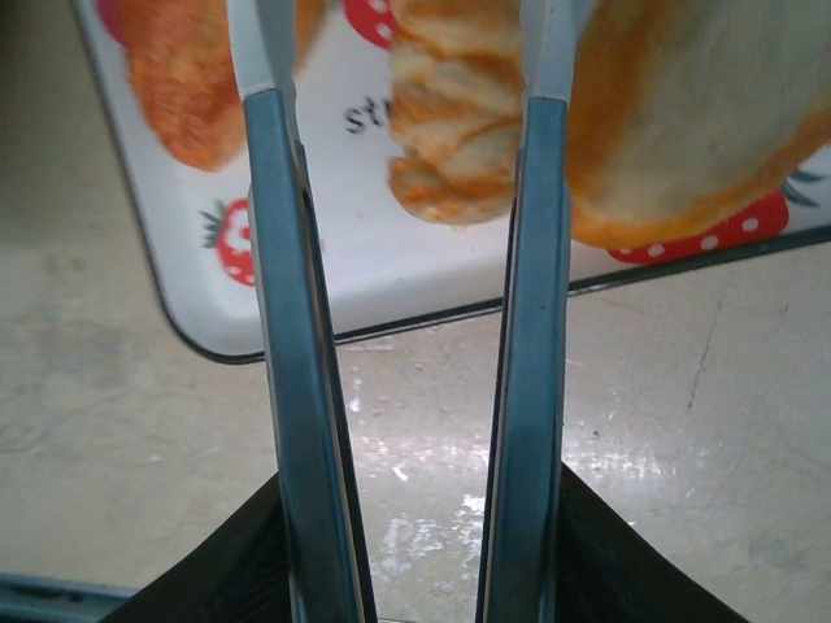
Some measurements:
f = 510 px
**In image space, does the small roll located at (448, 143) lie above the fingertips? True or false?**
True

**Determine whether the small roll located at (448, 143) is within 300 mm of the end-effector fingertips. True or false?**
True

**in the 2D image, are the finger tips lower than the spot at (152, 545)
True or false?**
False

